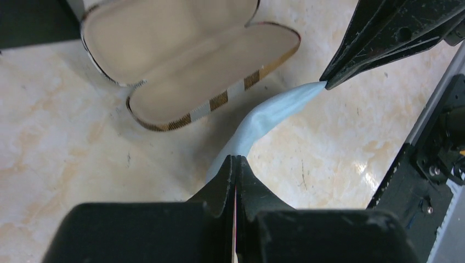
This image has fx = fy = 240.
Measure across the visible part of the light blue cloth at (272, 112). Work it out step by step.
True span ≈ 10.3 cm
Edges: (211, 164), (307, 83)
Span in the image = √((307 - 211)² + (164 - 83)²) = 126 px
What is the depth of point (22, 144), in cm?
16.2
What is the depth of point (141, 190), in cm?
18.9
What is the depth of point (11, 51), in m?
0.164
